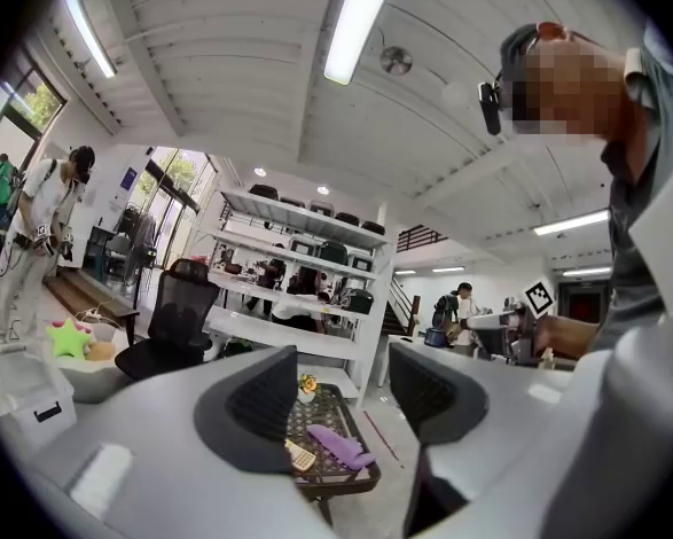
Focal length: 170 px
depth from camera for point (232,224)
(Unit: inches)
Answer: 238.9 inches.
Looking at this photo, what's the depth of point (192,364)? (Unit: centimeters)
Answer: 89.2 centimeters.
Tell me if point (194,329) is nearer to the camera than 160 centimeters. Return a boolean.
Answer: True
